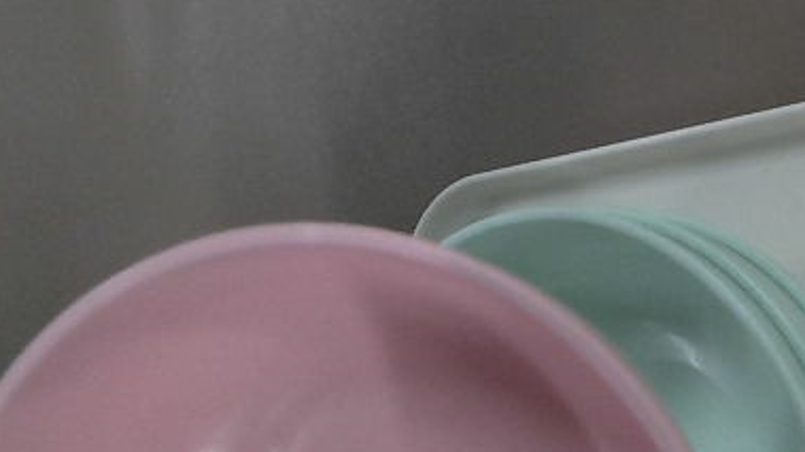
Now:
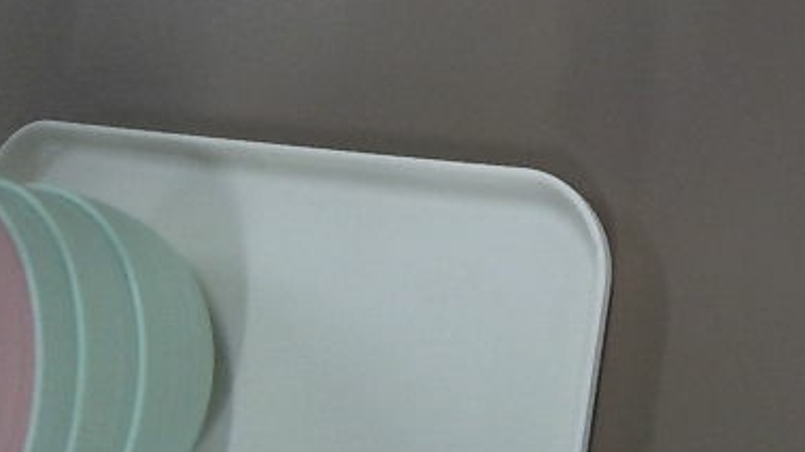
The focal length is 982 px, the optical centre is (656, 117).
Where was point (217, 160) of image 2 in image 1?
[732, 153]
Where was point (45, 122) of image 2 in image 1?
[461, 179]
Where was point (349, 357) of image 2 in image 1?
out of view
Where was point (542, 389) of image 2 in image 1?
out of view
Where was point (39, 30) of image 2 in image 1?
[404, 86]
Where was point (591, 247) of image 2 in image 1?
out of view
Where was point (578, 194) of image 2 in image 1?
out of view
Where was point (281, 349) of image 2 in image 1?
out of view
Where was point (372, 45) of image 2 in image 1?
out of view
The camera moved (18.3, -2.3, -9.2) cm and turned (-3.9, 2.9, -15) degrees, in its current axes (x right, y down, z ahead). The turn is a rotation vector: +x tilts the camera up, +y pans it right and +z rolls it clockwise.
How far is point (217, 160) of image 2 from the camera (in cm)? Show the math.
Match in image 1: (732, 153)
Lens distortion: small
Corrected for the turn = (732, 153) rotated by (3.9, -2.9, 15) degrees = (679, 99)
Parallax in x = 679 - 217 = 462 px
Pixels from centre = 679 - 656 = 23 px
Depth = (focal length · move right - pixels from centre · move ahead) / parallax = (982 · 18.3 - 23 · (-9.2)) / 462 = (17970.6 - (-211.6)) / 462 = 18182.2 / 462 = 39.4 cm
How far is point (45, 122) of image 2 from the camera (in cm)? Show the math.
Match in image 1: (461, 179)
Lens distortion: small
Corrected for the turn = (461, 179) rotated by (3.9, -2.9, 15) degrees = (409, 53)
Parallax in x = 409 - 45 = 364 px
Pixels from centre = 409 - 656 = -247 px
Depth = (focal length · move right - pixels from centre · move ahead) / parallax = (982 · 18.3 - (-247) · (-9.2)) / 364 = (17970.6 - 2272.4) / 364 = 15698.2 / 364 = 43.1 cm
